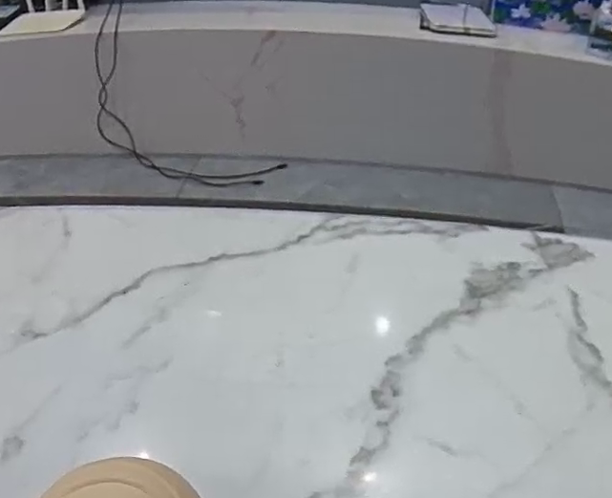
1. Which is further off, pixel x=542, y=306 or pixel x=125, y=224?
Pixel x=125, y=224
2. Which is further off, pixel x=507, y=186 or pixel x=311, y=350?
Pixel x=507, y=186
3. Which is further off, pixel x=293, y=1 or pixel x=610, y=75?
Pixel x=293, y=1
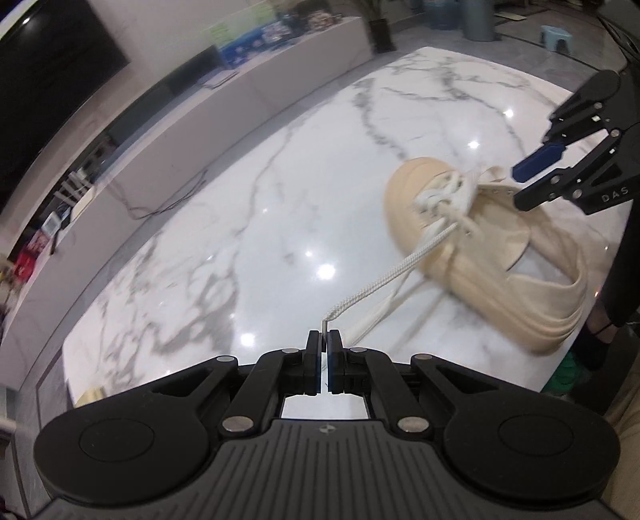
4. Which is further off, pixel x=103, y=355 or pixel x=386, y=58?
Pixel x=386, y=58
5. Which is further off, pixel x=518, y=171 or pixel x=413, y=156?
Pixel x=413, y=156
6. Which is further off, pixel x=341, y=219 or pixel x=149, y=115?
Pixel x=149, y=115
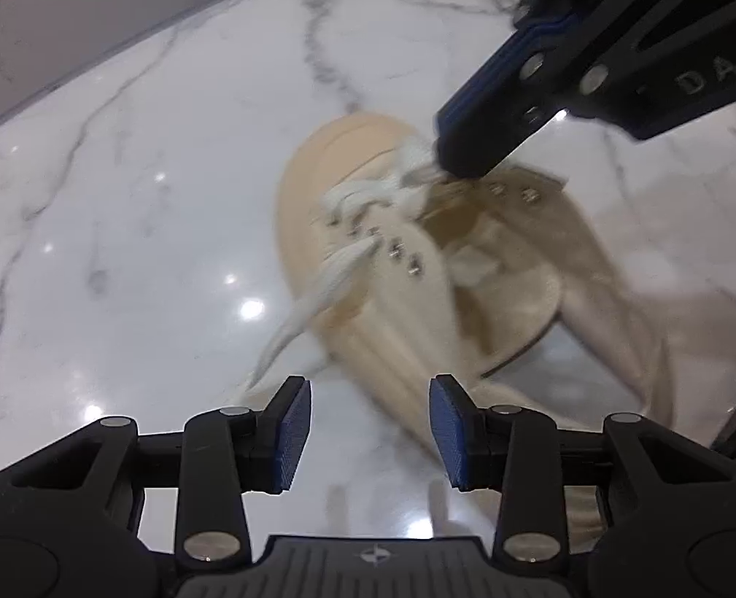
7. Which is further off, pixel x=683, y=37 or pixel x=605, y=242?
Pixel x=605, y=242
8. Which is further off, pixel x=210, y=230 or pixel x=106, y=78?
Pixel x=106, y=78
9. Which is further off, pixel x=227, y=257 or pixel x=424, y=364?
Pixel x=227, y=257
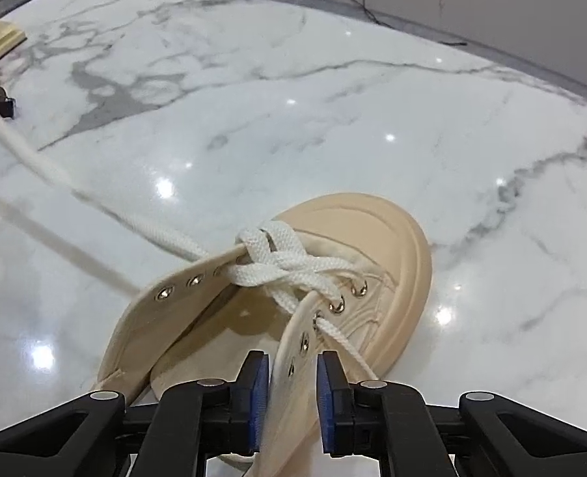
10. Which is further off, pixel x=442, y=112 or pixel x=14, y=35?
Pixel x=14, y=35
11. Which is further off, pixel x=253, y=97 or pixel x=381, y=269?
Pixel x=253, y=97
12. Which is further off, pixel x=446, y=39 or pixel x=86, y=336?
Pixel x=446, y=39
